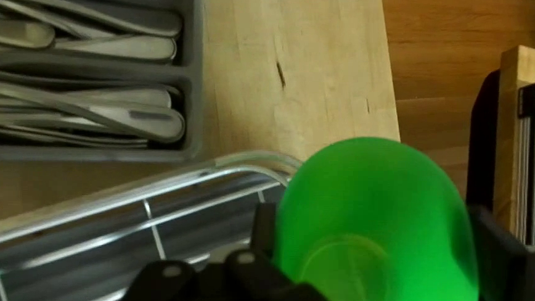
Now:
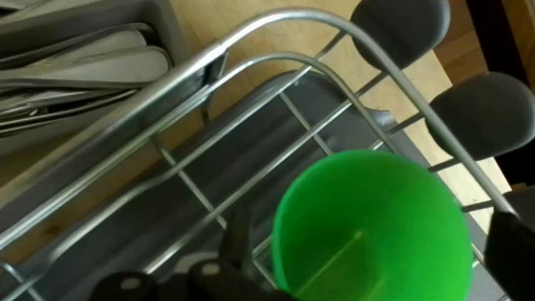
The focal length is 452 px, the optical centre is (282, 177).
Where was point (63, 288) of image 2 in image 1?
[21, 283]
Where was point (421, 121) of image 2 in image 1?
hidden
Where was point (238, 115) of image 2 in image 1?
[218, 195]
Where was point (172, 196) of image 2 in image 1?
[139, 240]
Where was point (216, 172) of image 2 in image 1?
[177, 232]
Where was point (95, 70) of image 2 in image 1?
[121, 114]
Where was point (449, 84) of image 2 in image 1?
hidden
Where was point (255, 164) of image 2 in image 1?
[216, 238]
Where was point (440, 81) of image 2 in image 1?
hidden
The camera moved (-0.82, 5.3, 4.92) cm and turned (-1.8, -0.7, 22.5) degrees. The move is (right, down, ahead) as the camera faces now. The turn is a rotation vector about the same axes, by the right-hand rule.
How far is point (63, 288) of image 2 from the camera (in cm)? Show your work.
Same point in image 1: (21, 283)
Lens distortion: small
Without the rotation = (21, 283) rotated by (1.8, 0.7, -22.5) degrees = (87, 357)
Parallax in y = 357 - 288 = 69 px
Pixels from centre = 357 - 177 = 180 px
Depth = (focal length * move down - pixels from centre * move ahead) / parallax = (452 * 5.3 - 180 * 4.92) / 69 = (2395.6 - 885.6) / 69 = 1510 / 69 = 21.9 cm
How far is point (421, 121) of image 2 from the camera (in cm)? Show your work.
Same point in image 1: hidden, so can't triangulate
Depth by eye ~ 33.9 cm
